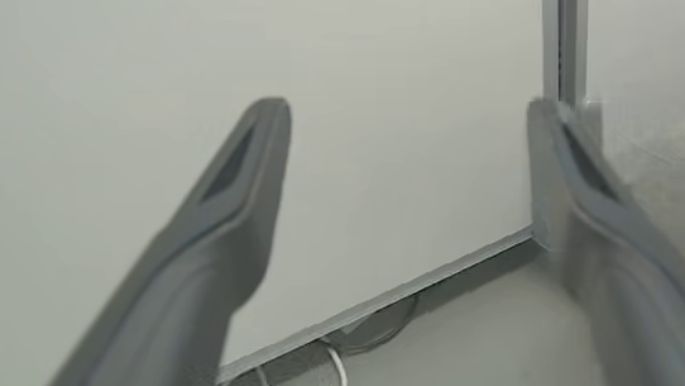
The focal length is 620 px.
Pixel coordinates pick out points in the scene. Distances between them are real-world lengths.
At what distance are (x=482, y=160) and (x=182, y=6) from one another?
1.324ft

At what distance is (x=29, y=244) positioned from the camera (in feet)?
1.961

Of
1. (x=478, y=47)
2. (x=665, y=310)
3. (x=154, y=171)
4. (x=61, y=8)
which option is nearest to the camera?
(x=665, y=310)

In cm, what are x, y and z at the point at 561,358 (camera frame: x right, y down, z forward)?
(26.3, 19.7, 75.9)

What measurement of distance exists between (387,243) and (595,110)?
0.333 metres

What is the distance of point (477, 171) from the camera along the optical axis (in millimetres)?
771

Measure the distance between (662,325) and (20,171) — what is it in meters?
0.586

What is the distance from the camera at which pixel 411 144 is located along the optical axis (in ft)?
2.337

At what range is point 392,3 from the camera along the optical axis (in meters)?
0.623

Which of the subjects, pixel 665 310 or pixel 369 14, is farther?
pixel 369 14

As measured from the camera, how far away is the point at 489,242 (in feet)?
2.735

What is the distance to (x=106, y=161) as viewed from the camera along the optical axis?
0.589 m

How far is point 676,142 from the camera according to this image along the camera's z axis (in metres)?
0.508

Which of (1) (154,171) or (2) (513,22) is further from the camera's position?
(2) (513,22)

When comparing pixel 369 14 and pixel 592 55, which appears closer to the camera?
pixel 369 14

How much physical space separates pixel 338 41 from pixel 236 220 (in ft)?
1.831

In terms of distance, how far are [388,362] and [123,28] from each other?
50.4 cm

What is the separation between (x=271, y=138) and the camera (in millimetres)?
96

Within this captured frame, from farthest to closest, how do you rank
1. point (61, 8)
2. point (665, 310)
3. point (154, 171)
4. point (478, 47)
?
point (478, 47) > point (154, 171) > point (61, 8) > point (665, 310)

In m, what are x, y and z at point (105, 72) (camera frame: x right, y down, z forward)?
(-0.203, -0.105, 0.552)

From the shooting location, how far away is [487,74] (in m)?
0.711

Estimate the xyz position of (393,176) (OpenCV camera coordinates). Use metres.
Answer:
(0.060, -0.020, 0.723)

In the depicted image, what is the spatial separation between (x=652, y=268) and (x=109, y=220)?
1.966ft
